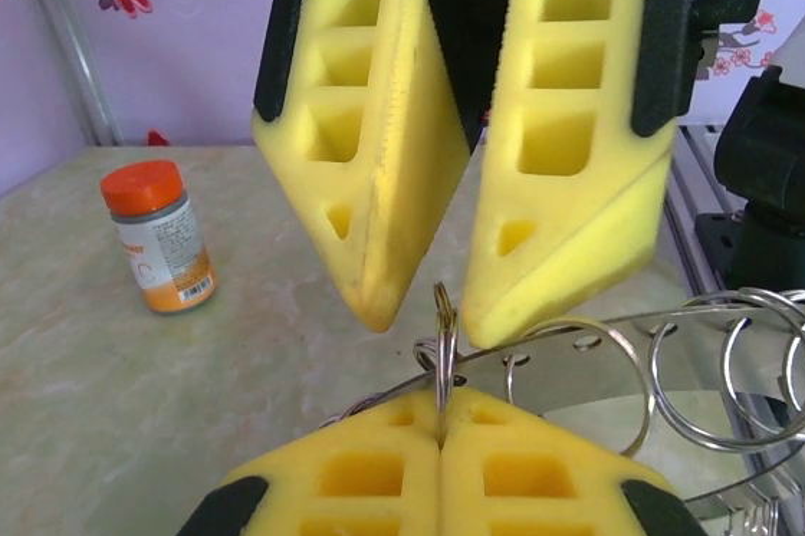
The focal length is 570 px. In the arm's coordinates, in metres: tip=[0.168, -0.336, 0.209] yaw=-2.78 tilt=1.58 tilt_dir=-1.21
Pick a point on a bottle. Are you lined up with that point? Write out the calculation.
Bottle: at (144, 194)
Going straight down, the gripper lands: below the picture
Gap right in the picture ≈ -0.212 m
Gap up in the picture ≈ 0.266 m
Picture right, in the arm's axes = (cos(yaw), sin(yaw)) = (cos(-2.78), sin(-2.78)) = (-0.935, -0.354)
Picture up, in the arm's axes = (-sin(yaw), cos(yaw)) = (0.354, -0.935)
Move = gap right · picture right + gap up · picture up = -0.212 · (-0.935, -0.354) + 0.266 · (0.354, -0.935) = (0.292, -0.174) m
New position = tip + move = (0.168, -0.336) + (0.292, -0.174) = (0.460, -0.510) m
Length of the move = √(0.292² + (-0.174)²) = 0.340 m
Lined up (within 0.02 m)? 0.340 ≥ 0.02, so no
